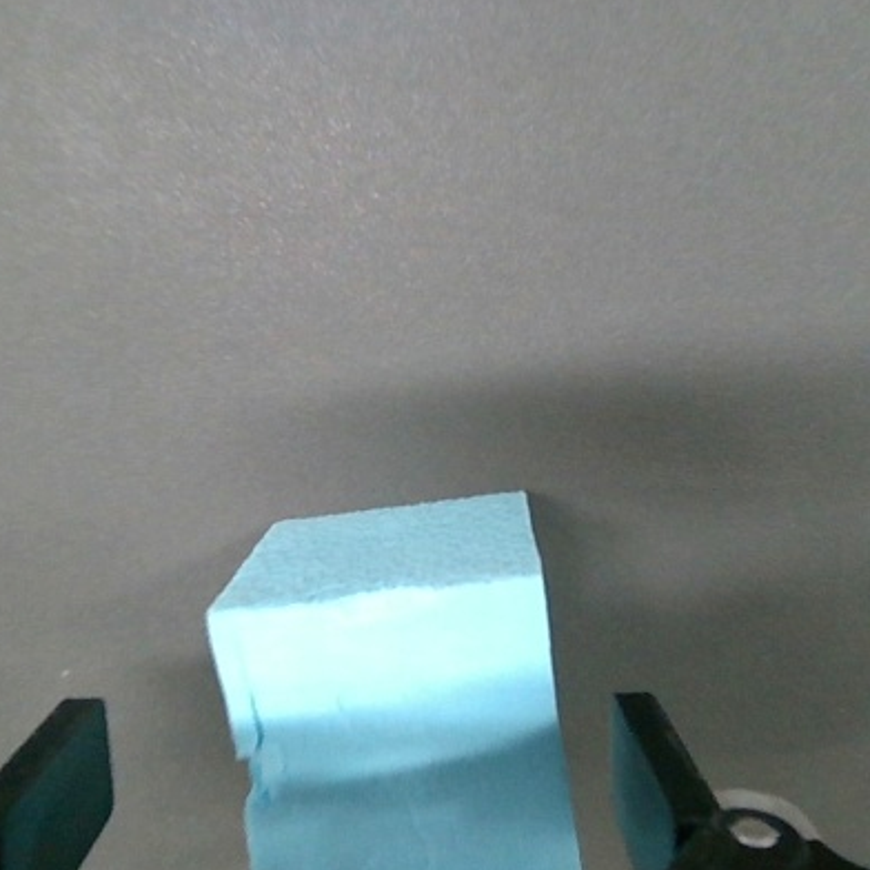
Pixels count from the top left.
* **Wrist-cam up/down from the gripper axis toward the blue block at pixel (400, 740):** Up
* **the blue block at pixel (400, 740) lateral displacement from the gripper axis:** Right: 0.008m
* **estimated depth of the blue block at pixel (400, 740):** 0.139m
